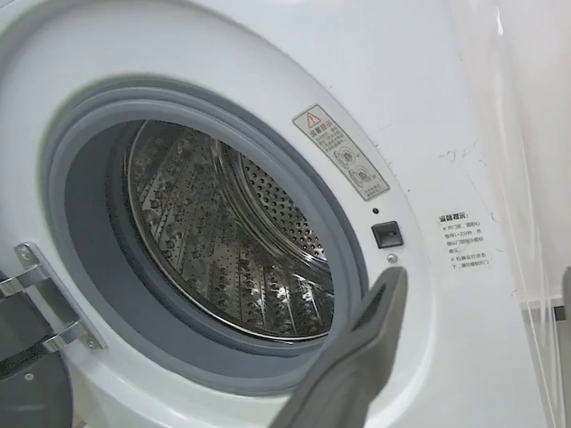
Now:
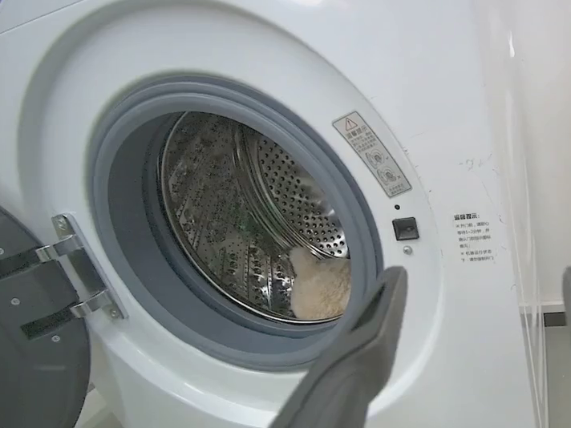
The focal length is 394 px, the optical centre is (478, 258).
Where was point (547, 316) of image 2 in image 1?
[557, 310]
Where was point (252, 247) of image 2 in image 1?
[243, 259]
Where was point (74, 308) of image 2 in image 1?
[46, 342]
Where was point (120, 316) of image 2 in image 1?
[98, 346]
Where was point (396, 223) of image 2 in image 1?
[376, 229]
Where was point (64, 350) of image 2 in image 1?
[40, 388]
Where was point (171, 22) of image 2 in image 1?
[104, 20]
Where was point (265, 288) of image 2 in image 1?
[258, 302]
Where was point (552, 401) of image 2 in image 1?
[569, 402]
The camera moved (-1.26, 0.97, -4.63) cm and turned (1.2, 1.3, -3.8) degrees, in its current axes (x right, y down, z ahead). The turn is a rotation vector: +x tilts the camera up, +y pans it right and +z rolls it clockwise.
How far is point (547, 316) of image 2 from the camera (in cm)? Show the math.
Match in image 1: (557, 310)
Lens distortion: small
With the camera's turn undone = (557, 310) rotated by (-1.2, -1.3, 3.8) degrees = (544, 323)
Shift in y = 323 − 316 = 7 px, too small to triangulate
Estimated depth ≈ 98.4 cm
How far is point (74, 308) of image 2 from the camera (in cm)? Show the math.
Match in image 1: (46, 342)
Lens distortion: too large to triangulate
Estimated depth ≈ 44.4 cm
